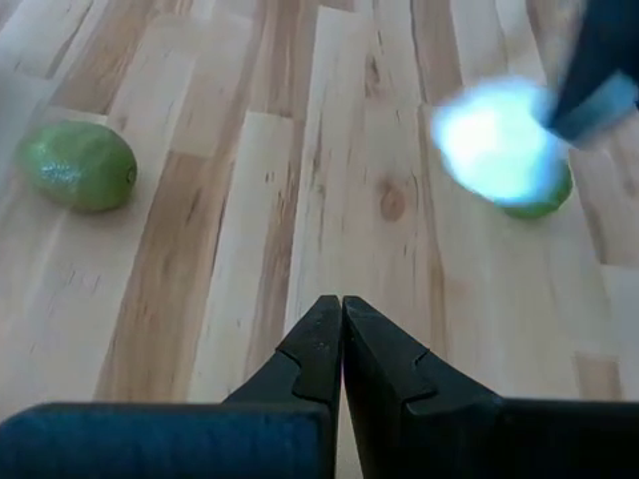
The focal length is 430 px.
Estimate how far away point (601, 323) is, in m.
0.281
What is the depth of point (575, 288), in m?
0.291
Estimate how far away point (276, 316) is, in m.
0.242
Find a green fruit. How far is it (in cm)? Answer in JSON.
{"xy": [76, 157], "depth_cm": 21.8}
